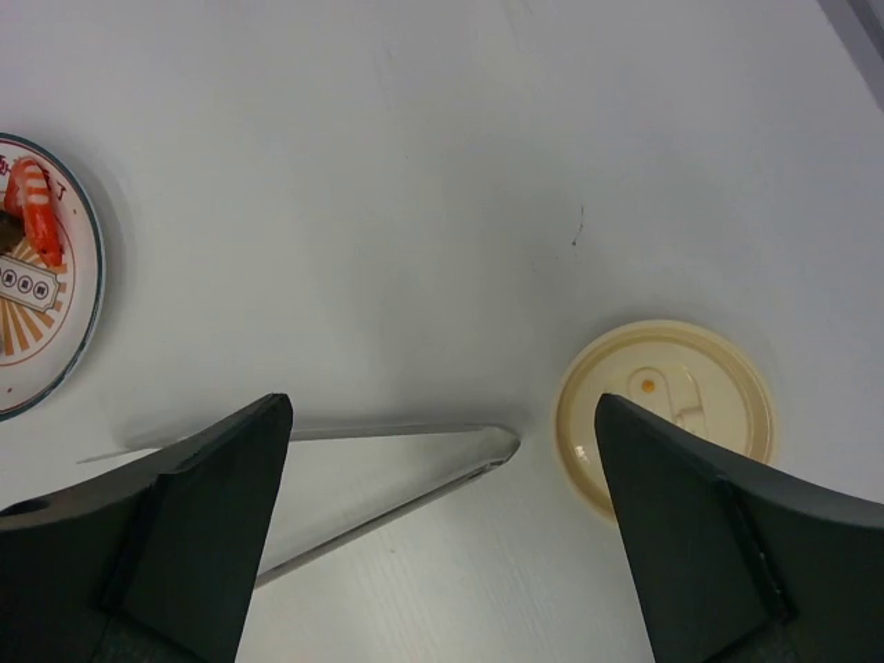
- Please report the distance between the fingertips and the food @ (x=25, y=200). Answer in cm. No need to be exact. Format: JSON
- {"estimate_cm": 36}
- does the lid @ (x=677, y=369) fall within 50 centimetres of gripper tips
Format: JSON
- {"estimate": true}
